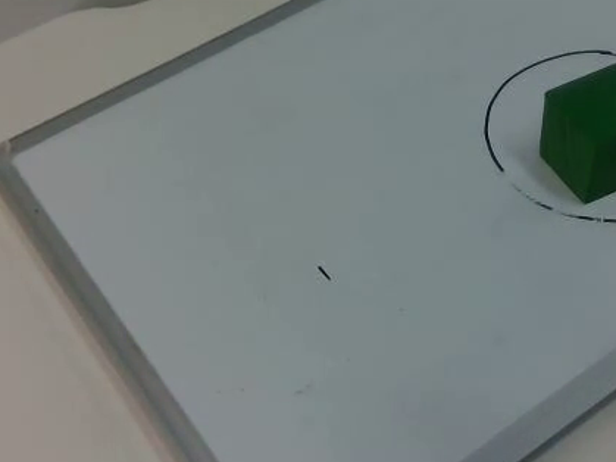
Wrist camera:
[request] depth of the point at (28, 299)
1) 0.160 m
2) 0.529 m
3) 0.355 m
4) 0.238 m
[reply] 2)
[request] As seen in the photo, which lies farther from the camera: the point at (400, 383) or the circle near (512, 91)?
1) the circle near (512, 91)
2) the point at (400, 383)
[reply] 1)
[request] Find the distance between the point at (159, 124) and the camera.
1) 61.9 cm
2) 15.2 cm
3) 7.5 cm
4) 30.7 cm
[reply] 1)
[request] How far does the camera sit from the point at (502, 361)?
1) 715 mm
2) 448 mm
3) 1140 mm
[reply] 2)
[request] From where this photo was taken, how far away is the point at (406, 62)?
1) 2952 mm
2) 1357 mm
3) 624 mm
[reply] 3)
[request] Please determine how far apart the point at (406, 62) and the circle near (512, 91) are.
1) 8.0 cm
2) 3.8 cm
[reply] 1)
